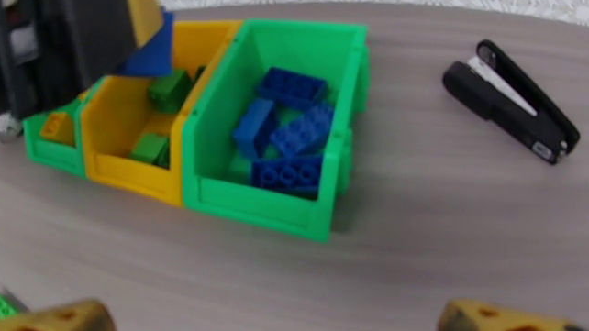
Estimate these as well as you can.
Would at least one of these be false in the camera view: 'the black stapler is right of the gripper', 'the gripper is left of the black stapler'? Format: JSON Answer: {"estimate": "no"}
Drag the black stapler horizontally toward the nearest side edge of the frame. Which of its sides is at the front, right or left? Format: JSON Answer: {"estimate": "right"}
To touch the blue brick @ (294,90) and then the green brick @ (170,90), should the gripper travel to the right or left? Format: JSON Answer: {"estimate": "left"}
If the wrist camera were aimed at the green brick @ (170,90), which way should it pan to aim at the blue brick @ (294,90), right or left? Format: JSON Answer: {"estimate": "right"}
